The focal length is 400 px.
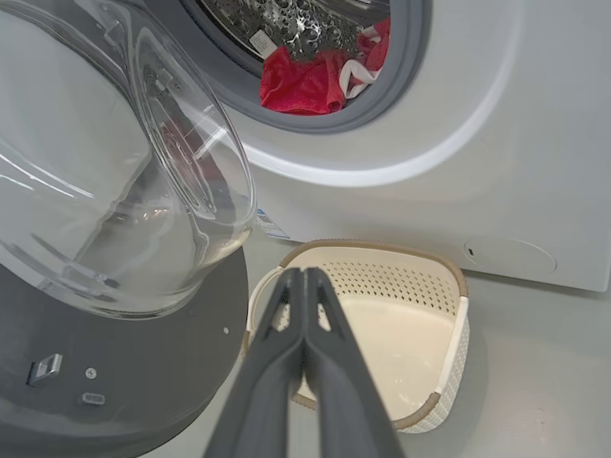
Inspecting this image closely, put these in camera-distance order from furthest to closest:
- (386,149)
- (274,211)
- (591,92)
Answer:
(274,211) > (386,149) > (591,92)

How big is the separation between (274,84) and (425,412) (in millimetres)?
406

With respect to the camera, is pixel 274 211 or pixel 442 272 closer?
pixel 442 272

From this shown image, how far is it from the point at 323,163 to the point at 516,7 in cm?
27.7

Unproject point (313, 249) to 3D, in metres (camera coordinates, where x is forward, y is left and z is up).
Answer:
(0.585, -0.011, -0.030)

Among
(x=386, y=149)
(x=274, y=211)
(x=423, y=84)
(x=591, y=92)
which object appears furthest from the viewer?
(x=274, y=211)

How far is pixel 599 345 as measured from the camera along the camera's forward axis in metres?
0.478

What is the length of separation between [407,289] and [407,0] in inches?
14.55

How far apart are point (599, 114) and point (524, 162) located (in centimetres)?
7.3

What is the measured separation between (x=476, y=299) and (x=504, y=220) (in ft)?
0.577

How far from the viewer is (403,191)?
0.475 metres

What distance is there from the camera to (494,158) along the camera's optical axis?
38.1 cm

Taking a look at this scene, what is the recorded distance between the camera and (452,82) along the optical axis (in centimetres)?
35.6

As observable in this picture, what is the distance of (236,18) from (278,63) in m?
0.079

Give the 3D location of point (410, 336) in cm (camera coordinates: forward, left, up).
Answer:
(58.3, -15.6, -15.8)

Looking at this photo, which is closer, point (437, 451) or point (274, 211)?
point (437, 451)

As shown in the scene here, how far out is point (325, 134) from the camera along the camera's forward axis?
1.566 feet

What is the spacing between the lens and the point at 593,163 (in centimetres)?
34.2

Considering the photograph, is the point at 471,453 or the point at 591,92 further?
the point at 471,453

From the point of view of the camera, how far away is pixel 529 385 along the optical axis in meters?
0.482

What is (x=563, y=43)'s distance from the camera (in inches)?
11.00

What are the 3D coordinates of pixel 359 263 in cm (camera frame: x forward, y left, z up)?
(58.3, -7.8, -5.0)

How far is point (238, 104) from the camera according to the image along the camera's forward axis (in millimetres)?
504
